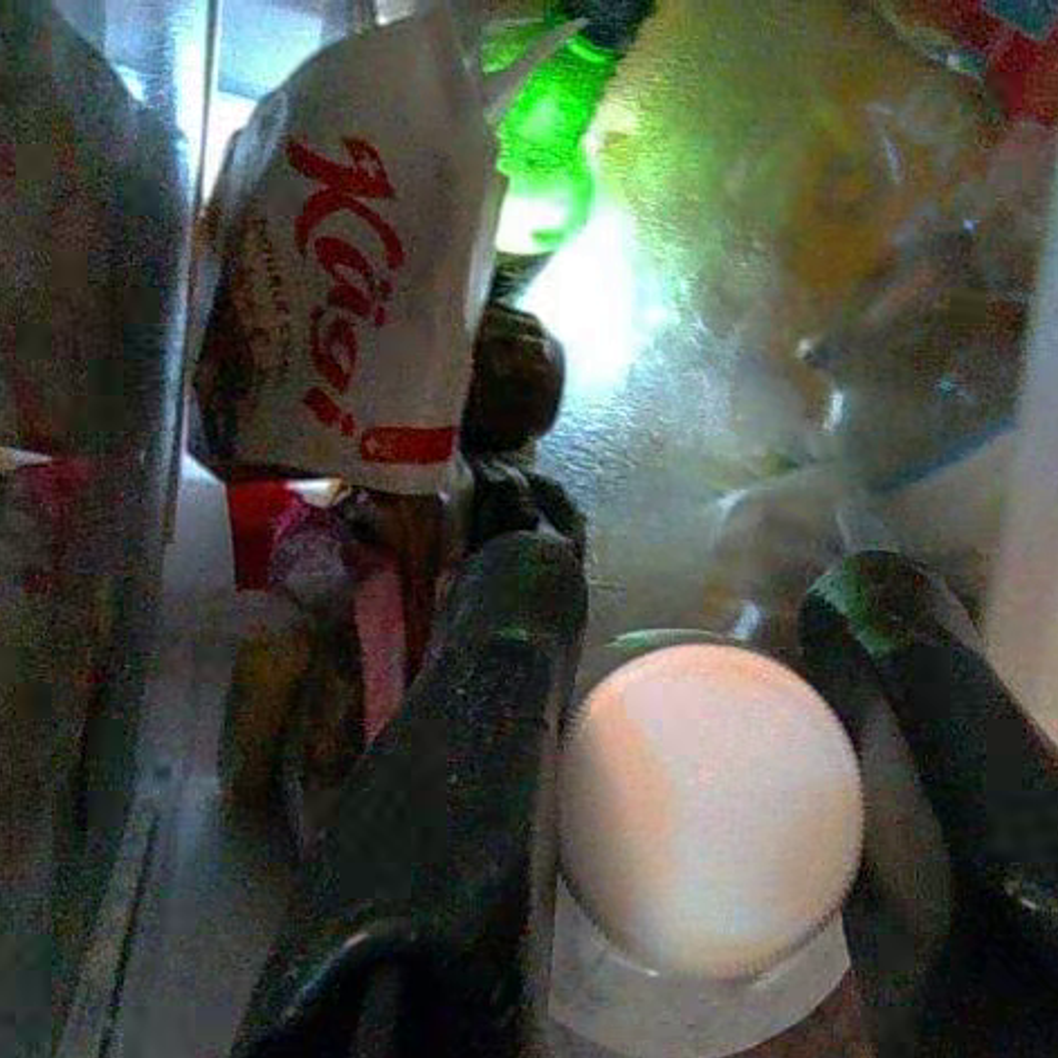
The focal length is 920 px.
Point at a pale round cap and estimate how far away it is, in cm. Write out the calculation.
Position in the image: (708, 764)
Edges: (710, 645), (710, 976)
Span in pixels = 976 - 645 = 331 px
Actual span: about 2.7 cm
Distance from the camera = focal length * actual span / span in pixels = 920 * 2.7 / 331 = 7.5 cm
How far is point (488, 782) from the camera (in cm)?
6.2
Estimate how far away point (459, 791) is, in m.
0.06
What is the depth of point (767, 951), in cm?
7.4
